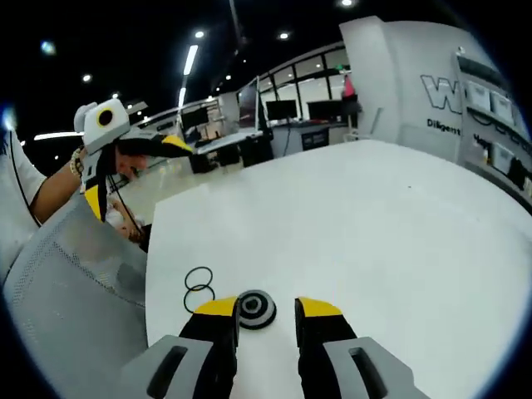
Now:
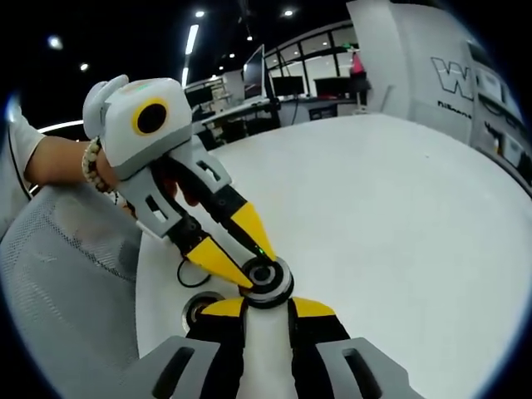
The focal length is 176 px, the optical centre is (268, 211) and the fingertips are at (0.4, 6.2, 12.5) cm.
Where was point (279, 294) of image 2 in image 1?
[265, 320]
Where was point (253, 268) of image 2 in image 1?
[245, 300]
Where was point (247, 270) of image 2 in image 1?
[240, 301]
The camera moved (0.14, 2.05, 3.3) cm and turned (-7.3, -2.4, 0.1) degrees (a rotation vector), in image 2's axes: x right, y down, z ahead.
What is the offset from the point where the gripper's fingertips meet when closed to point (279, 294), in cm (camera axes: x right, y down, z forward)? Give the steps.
Match in image 1: (265, 320)
Lens distortion: too large to triangulate
Estimated depth ≈ 11.5 cm
Right of the camera ≈ 0.8 cm
Down from the camera ≈ 5.9 cm
From the fingertips = (right, down, depth) − fingertips = (0.8, 5.9, 11.5) − (0.4, 6.2, 12.5) = (0.4, -0.3, -1.0) cm
Between the fingers? yes
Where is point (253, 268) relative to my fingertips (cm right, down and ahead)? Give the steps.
Match in image 1: (245, 300)
Lens distortion: small
With the camera's turn undone = (245, 300) rotated by (7.3, 2.4, -0.1) degrees = (254, 273)
Shift in y = 273 − 268 = 5 px, too small to triangulate
Estimated depth ≈ 13.1 cm
Right of the camera ≈ -1.2 cm
Down from the camera ≈ 4.5 cm
From the fingertips = (right, down, depth) − fingertips = (-1.2, 4.5, 13.1) − (0.4, 6.2, 12.5) = (-1.6, -1.7, 0.6) cm
Between the fingers? maybe
